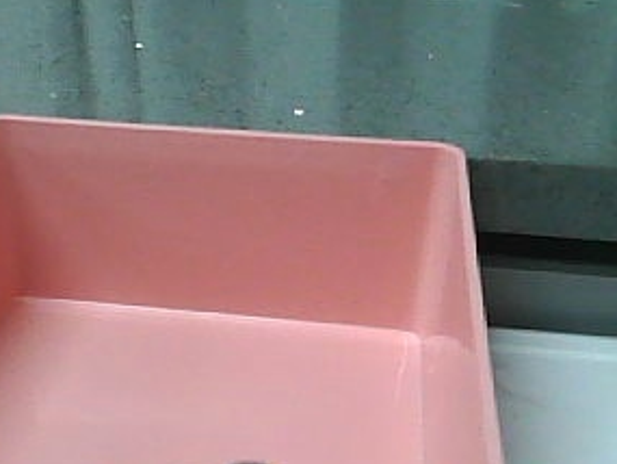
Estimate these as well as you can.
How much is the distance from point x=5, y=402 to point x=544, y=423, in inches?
9.4 inches

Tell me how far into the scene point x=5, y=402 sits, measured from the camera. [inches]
18.1 inches

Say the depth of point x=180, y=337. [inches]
20.6 inches

